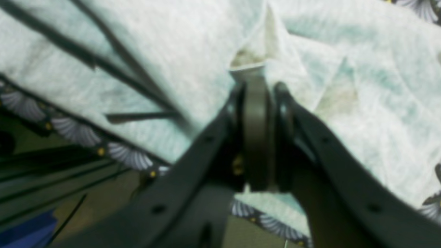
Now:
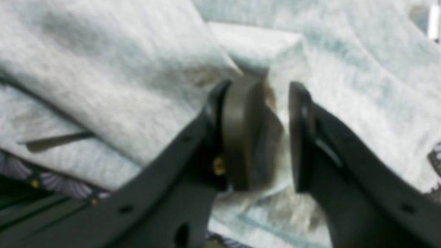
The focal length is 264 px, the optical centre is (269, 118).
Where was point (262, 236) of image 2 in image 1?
[298, 217]
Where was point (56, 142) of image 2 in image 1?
[133, 118]
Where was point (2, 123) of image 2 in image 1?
[85, 94]
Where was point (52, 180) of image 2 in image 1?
[118, 150]
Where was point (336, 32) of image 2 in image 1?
[382, 62]
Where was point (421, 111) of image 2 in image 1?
[436, 131]
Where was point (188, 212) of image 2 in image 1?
on the gripper
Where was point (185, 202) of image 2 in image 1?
on the gripper
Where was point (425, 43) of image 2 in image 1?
out of view
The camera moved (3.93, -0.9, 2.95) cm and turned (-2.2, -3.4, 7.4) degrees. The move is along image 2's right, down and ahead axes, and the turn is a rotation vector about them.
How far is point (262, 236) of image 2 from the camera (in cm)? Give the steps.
Match in image 1: (298, 217)
Lens distortion: small
Corrected for the turn = (298, 217) rotated by (2.2, 3.4, -7.4) degrees = (325, 201)
Parallax in x = 325 - 262 = 63 px
Pixels from centre = 325 - 269 = 56 px
Depth = (focal length * move right - pixels from centre * move ahead) / parallax = (264 * 3.93 - 56 * 2.95) / 63 = (1037.52 - 165.2) / 63 = 872.32 / 63 = 13.8 cm
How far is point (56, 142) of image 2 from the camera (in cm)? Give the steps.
Match in image 1: (133, 118)
Lens distortion: small
Corrected for the turn = (133, 118) rotated by (2.2, 3.4, -7.4) degrees = (153, 124)
Parallax in x = 153 - 56 = 97 px
Pixels from centre = 153 - 269 = -116 px
Depth = (focal length * move right - pixels from centre * move ahead) / parallax = (264 * 3.93 - (-116) * 2.95) / 97 = (1037.52 - (-342.2)) / 97 = 1379.72 / 97 = 14.2 cm
